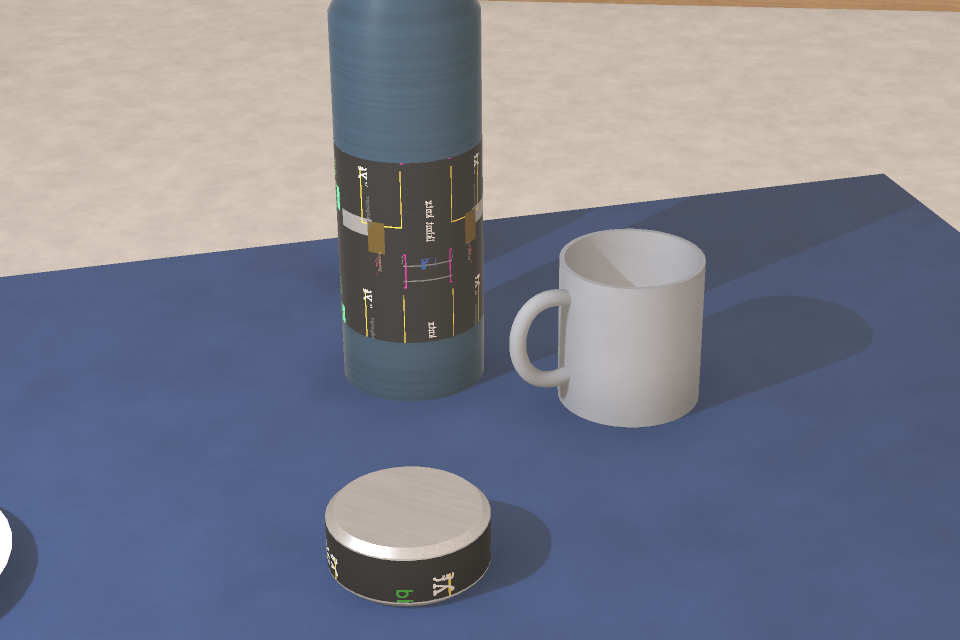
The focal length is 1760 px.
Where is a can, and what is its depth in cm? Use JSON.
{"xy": [408, 536], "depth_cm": 87.8}
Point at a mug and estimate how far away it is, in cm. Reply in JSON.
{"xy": [621, 329], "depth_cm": 101.5}
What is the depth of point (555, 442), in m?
1.028
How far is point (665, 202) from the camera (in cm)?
134.9
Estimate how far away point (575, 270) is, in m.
1.071
